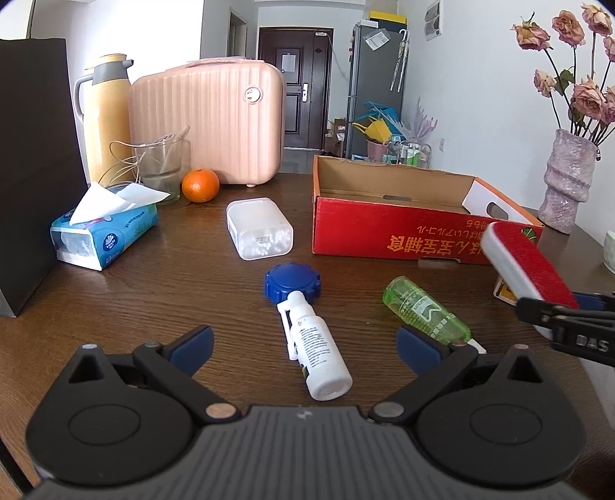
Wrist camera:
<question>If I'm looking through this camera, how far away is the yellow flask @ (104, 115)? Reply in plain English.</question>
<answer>Looks like 43.3cm.</answer>
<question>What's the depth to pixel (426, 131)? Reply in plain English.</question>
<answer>198.0cm from the camera.</answer>
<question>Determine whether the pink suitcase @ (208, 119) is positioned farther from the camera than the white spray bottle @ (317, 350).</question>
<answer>yes</answer>
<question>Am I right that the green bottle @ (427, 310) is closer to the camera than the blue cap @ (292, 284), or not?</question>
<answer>yes</answer>
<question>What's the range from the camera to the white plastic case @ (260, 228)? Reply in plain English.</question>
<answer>The camera is 30.8cm from the white plastic case @ (260, 228).</answer>
